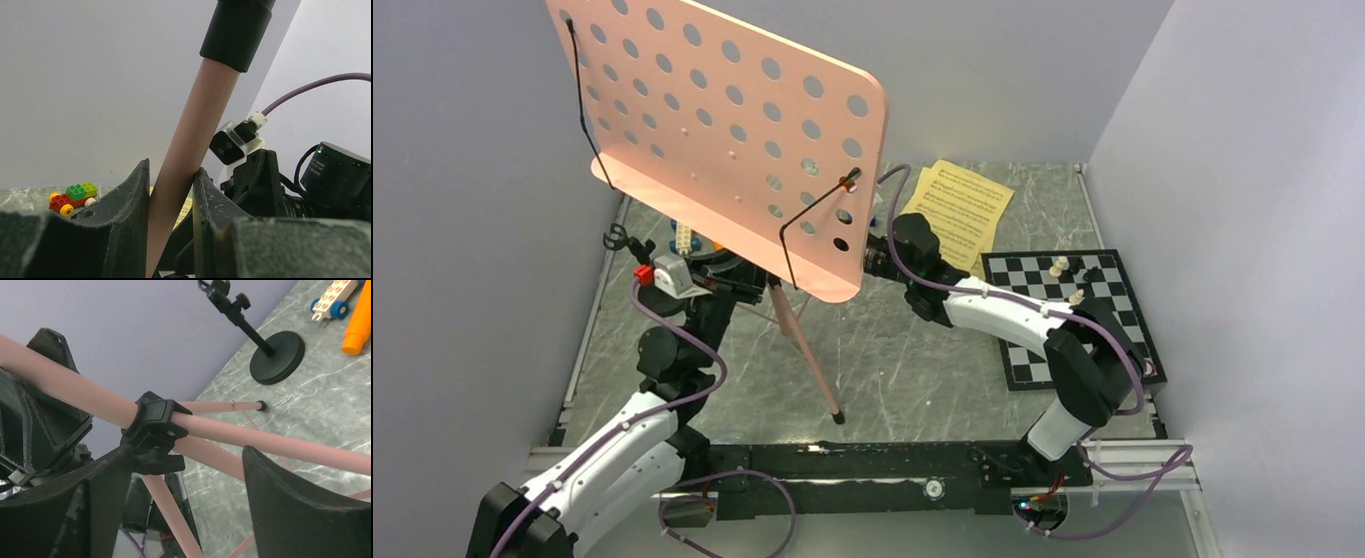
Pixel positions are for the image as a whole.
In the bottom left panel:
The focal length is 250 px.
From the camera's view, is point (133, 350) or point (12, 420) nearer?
point (12, 420)

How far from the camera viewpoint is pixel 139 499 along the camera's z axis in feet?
1.405

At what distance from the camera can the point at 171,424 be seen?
15.3 cm

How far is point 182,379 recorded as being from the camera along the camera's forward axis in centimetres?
66.3

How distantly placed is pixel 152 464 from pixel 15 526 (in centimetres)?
10.2

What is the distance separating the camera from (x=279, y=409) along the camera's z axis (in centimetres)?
43.0

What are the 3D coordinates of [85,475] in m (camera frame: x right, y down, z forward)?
(-0.037, 0.021, 0.095)

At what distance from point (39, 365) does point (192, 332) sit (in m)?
0.496

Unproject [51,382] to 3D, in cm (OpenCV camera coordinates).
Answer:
(-7.6, -2.1, 14.5)

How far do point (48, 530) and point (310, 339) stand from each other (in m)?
0.489

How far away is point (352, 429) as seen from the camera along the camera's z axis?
12.57 inches

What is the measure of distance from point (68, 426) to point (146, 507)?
0.952 ft

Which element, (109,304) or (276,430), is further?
(109,304)

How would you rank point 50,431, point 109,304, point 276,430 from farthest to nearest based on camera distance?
point 109,304
point 276,430
point 50,431

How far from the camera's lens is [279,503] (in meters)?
0.080

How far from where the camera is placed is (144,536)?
0.495m

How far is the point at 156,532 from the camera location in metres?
0.483

